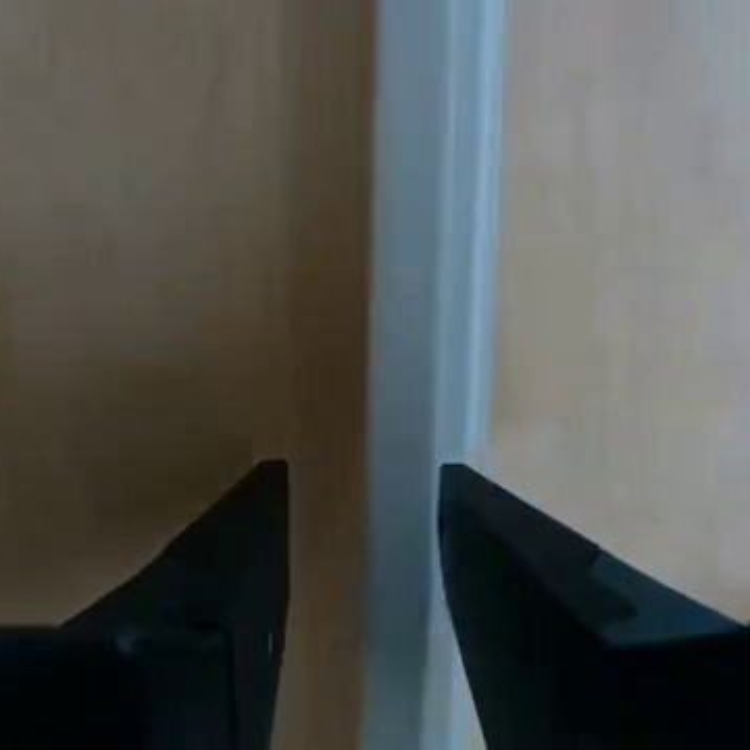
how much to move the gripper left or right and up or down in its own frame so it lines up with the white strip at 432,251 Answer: right: 0.016 meters, then up: 0.033 meters
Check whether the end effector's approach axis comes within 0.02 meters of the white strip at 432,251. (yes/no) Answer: no
